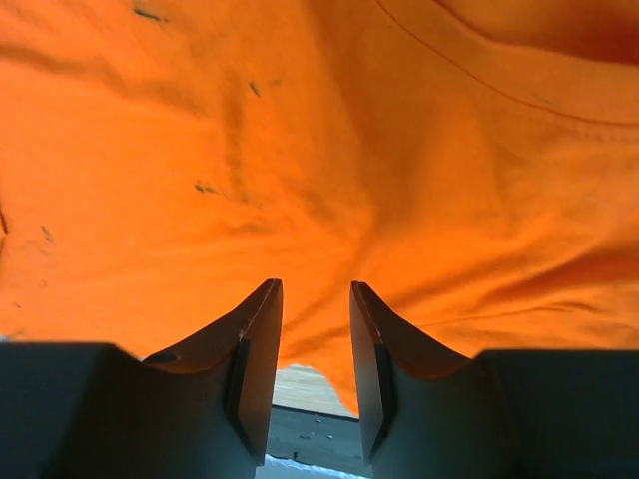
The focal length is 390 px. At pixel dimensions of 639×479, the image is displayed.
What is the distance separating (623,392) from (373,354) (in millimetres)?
52

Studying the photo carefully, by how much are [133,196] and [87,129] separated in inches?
1.57

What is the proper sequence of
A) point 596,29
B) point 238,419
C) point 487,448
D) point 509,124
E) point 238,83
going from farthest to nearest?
point 238,83
point 509,124
point 596,29
point 238,419
point 487,448

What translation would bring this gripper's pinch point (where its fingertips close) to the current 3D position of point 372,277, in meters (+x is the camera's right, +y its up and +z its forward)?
(0.029, -0.001, 0.046)

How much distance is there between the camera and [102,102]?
175 millimetres

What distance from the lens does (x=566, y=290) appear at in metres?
0.162

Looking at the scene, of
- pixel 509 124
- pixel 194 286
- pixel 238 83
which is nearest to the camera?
pixel 509 124

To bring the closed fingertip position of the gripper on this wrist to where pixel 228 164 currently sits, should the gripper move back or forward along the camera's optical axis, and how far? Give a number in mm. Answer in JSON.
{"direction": "forward", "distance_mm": 26}

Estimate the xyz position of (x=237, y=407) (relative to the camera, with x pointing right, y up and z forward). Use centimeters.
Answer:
(-1.6, -3.1, 7.2)

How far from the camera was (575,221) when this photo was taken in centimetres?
14.1

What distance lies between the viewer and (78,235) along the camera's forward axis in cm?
25.8

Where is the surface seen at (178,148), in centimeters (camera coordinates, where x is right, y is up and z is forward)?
(-6.6, 4.2, 17.9)

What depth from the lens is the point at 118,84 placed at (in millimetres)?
166

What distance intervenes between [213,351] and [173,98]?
12.4 centimetres

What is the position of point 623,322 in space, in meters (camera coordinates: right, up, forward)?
(0.129, -0.036, 0.164)

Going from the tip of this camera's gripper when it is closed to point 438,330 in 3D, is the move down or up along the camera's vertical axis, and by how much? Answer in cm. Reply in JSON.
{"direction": "down", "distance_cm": 3.0}

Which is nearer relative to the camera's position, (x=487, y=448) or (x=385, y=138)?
(x=487, y=448)

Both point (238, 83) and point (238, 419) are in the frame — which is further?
point (238, 83)

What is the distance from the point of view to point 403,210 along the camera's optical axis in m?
0.162

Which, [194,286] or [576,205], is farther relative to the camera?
[194,286]

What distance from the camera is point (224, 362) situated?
0.220ft

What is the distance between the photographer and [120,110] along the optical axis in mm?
175

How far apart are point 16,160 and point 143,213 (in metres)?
0.083

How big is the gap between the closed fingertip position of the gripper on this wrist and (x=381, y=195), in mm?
47

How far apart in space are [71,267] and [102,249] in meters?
0.055

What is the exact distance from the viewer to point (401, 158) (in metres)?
0.147

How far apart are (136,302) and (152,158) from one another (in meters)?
0.152
